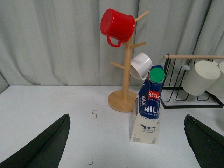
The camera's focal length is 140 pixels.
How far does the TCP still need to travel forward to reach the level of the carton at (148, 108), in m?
Looks like 0.151 metres.
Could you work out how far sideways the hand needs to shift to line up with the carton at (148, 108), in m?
Roughly 0.068 metres right.
